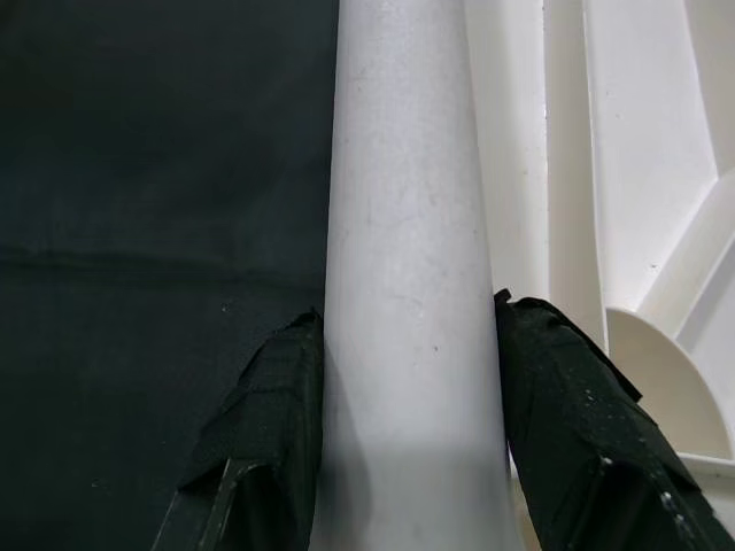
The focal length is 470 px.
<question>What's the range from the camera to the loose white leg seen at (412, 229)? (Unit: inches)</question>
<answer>3.7</answer>
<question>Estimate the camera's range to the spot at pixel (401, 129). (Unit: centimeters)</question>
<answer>10.4</answer>
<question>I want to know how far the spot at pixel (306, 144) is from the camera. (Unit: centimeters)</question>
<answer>19.0</answer>
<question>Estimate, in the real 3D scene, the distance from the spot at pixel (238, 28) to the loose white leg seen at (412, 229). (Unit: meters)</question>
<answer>0.176</answer>
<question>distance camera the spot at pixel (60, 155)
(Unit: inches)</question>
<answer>7.2</answer>
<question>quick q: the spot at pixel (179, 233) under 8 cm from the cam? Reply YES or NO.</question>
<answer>NO</answer>
